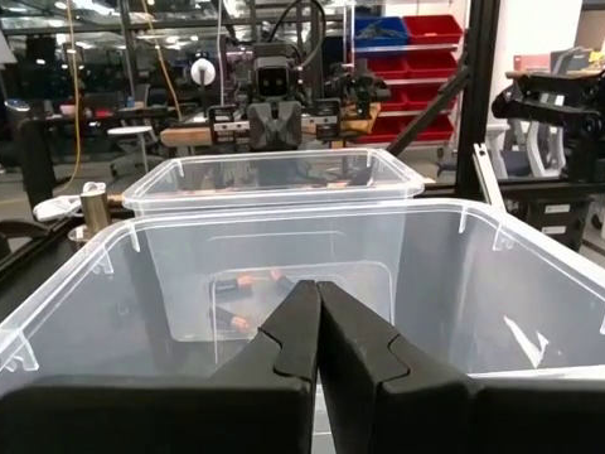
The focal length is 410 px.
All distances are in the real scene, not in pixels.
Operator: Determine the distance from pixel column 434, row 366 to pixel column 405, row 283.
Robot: 0.272 meters
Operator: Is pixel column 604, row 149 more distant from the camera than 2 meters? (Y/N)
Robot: N
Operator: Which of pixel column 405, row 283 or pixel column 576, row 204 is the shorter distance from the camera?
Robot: pixel column 405, row 283
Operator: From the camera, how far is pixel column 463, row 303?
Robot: 0.311 meters
